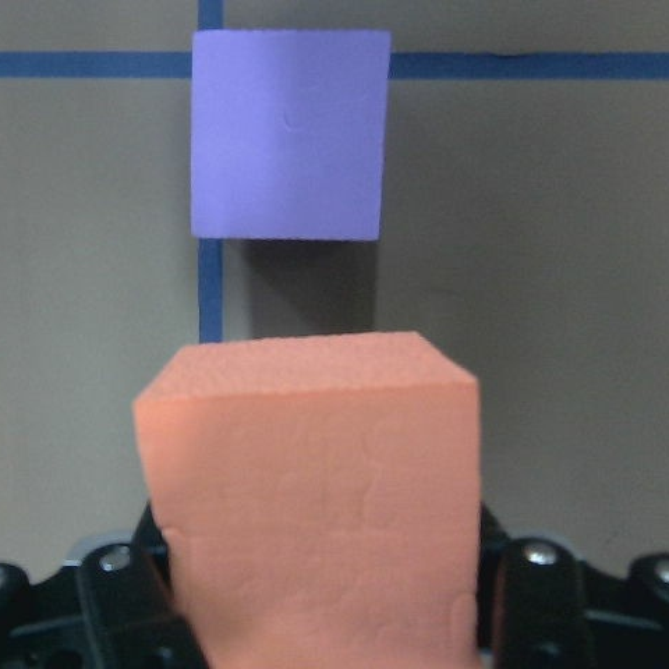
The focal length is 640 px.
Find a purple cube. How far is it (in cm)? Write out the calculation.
Pixel: (290, 135)
Endpoints: (288, 239), (291, 30)
Size in pixels = √((291 - 288)² + (239 - 30)²) = 209 px
Real size ≈ 6.4 cm
Distance = focal length · real size / size in pixels = 640 · 6.4 / 209 = 19.6 cm
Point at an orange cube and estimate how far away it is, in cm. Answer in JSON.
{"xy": [315, 488], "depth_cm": 11.6}
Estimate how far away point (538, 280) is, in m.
0.25
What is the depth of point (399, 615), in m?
0.12
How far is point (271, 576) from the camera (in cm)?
11.9
